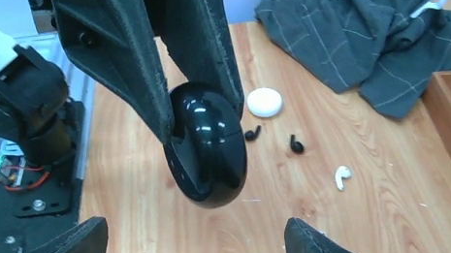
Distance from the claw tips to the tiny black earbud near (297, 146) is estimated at 37 cm.
